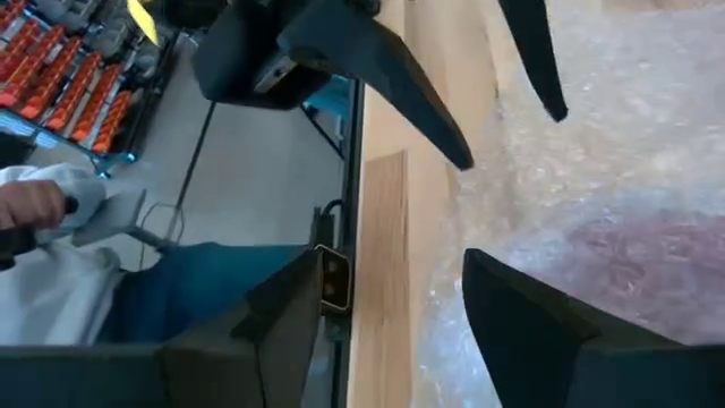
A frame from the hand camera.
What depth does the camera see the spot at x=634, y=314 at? 18.6 cm
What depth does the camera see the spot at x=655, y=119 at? 22.8 cm
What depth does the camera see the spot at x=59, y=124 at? 258.9 cm
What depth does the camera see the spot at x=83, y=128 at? 266.2 cm
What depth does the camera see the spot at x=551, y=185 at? 24.5 cm
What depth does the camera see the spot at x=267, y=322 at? 6.2 cm
